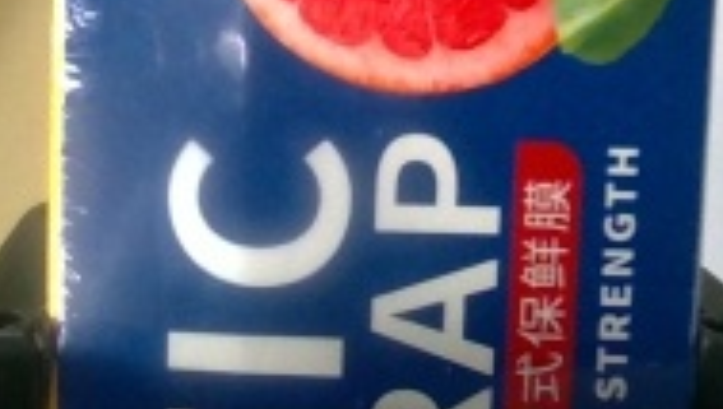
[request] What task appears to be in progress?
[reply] Possibly handling or inspecting a package
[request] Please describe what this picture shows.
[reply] The picture shows a close-up of a blue package with large white lettering turned sideways, a red label with Chinese characters, and an image of a cut citrus fruit with a green leaf, with dark shapes at the left edge.
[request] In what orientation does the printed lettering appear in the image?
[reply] The lettering is turned sideways and reads from bottom to top.
[request] Tell me how far into the scene the box at pixel (388, 330) sits, measured from the camera. (in cm) Return JSON.
[reply] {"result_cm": 7.1}
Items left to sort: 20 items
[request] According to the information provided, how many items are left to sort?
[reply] 20 items
